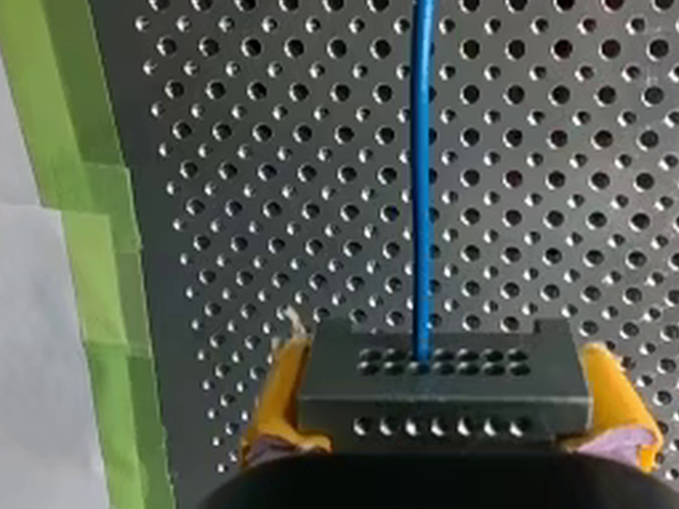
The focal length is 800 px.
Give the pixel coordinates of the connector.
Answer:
[446,374]

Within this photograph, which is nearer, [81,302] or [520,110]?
[520,110]

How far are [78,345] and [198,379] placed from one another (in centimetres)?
7.1

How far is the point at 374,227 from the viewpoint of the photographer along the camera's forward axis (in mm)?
403

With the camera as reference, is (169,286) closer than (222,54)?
No

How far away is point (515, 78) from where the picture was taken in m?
0.35

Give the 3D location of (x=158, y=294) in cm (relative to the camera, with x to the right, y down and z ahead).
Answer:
(-9.7, 2.2, 44.9)

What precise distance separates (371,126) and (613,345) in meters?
0.17

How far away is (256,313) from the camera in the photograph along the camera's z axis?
43.9 cm

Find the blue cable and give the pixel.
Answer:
(422, 113)

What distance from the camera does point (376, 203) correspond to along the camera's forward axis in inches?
15.46

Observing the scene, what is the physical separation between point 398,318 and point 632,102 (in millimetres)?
164

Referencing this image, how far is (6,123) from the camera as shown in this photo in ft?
1.38

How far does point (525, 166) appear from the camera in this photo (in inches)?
14.44

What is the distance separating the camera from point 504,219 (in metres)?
0.38

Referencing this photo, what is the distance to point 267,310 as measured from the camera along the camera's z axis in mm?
437

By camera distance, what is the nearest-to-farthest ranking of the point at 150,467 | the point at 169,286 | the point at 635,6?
the point at 635,6
the point at 169,286
the point at 150,467

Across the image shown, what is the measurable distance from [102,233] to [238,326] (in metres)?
0.09

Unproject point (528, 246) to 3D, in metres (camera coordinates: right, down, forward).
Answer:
(0.092, -0.004, 0.385)
